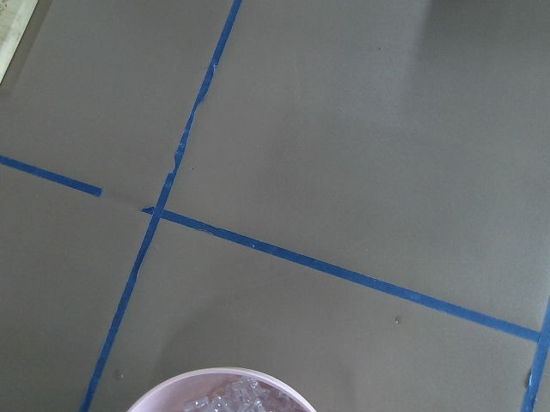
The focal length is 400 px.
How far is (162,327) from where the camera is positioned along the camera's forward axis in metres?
0.416

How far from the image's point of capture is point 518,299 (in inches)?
14.78

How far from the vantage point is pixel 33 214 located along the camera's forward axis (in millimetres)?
457

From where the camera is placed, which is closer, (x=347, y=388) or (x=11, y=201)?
(x=347, y=388)

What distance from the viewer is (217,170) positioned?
1.428 ft

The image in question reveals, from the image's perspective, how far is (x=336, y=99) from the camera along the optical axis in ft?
1.412

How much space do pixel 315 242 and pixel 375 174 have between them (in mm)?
93

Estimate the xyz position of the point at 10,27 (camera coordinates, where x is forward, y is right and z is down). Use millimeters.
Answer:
(484, -325, -217)

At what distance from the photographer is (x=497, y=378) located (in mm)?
367

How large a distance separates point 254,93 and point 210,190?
11.9cm

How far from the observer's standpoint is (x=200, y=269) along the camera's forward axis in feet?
1.379

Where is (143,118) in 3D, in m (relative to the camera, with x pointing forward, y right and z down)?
(0.457, -0.153, -0.100)

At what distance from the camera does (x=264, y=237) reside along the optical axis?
1.367 ft

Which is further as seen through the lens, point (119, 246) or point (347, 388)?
point (119, 246)

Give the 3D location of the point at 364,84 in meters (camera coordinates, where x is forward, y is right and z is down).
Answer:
(0.429, 0.096, -0.130)

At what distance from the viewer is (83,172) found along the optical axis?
1.497 ft

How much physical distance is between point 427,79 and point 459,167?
0.330 ft

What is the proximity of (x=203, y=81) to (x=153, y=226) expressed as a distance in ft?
0.568

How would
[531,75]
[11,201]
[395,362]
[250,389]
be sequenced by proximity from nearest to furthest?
[250,389]
[395,362]
[531,75]
[11,201]

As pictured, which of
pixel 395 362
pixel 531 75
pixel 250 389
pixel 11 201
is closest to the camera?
pixel 250 389

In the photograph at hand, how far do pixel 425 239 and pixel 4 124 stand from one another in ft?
1.651

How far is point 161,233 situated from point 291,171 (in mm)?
156

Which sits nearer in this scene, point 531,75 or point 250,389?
point 250,389
